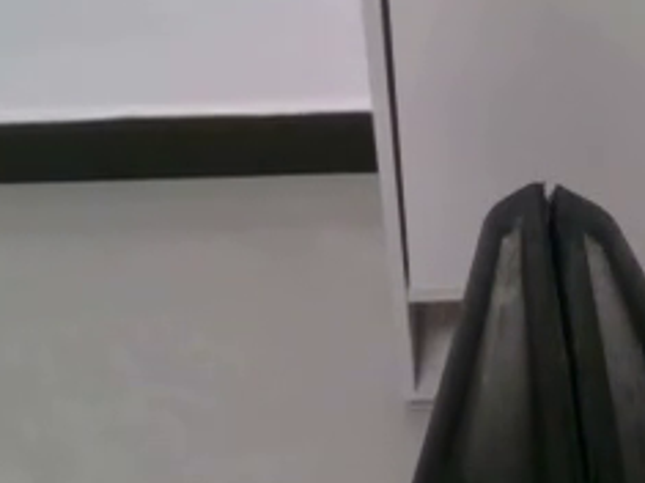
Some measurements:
Q: Can you tell how far the point at 306,229 is from the camera? Reply in plain English.
A: The distance from the camera to the point at 306,229 is 757 mm.
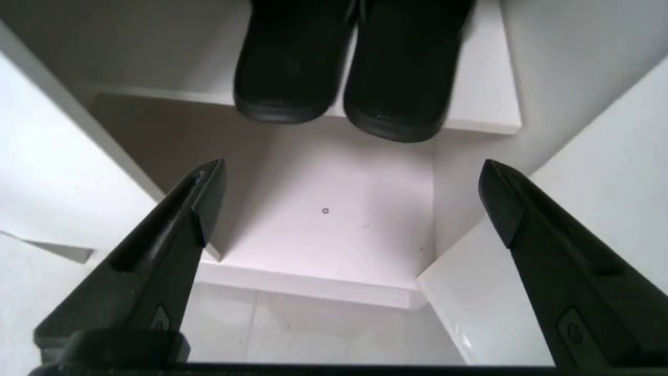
Q: Can you tell how far the point at 256,16 is from the camera? Reply in plain English.
A: The distance from the camera to the point at 256,16 is 267 mm.
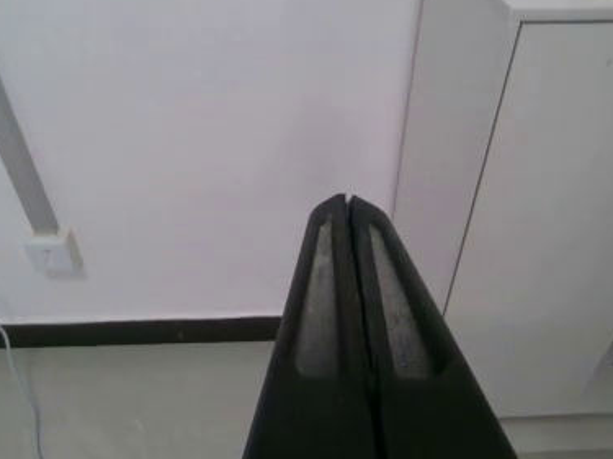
Q: Can you tell how far the point at 7,301 is from the camera? Reply in plain English.
A: The distance from the camera to the point at 7,301 is 887 mm.
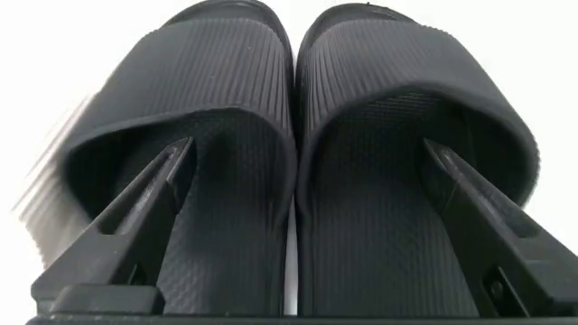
Q: Can you tell how far the point at 531,23 is from the camera? Reply in plain English.
A: The distance from the camera to the point at 531,23 is 222 mm.
